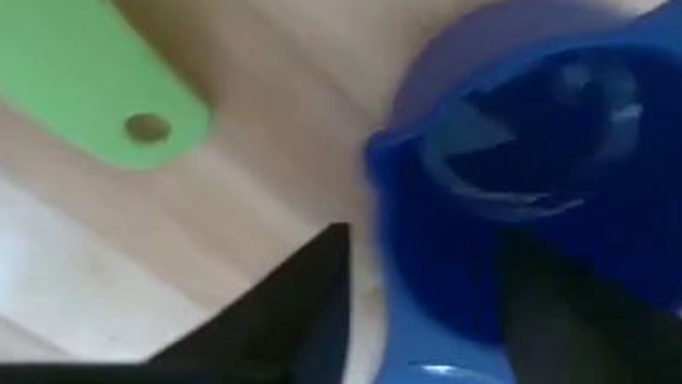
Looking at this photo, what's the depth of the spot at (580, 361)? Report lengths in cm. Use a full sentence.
The spot at (580, 361) appears at a camera distance of 7.2 cm.
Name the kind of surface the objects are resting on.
A light wood-look surface
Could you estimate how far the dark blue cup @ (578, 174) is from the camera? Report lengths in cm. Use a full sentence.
The estimated depth of the dark blue cup @ (578, 174) from the camera is 13.0 cm.
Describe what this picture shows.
A blurry close-up from above shows a shiny blue container and a green item with a hole in its end on a light wood-look surface, with dark gripper fingers at the bottom.
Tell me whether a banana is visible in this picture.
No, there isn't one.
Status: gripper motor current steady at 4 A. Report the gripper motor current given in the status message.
The gripper motor current is 4 A.
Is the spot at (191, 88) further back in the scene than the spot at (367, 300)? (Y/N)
N.
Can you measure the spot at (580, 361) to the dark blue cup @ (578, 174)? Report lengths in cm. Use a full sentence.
The distance separating the spot at (580, 361) and the dark blue cup @ (578, 174) is roughly 6.8 cm.
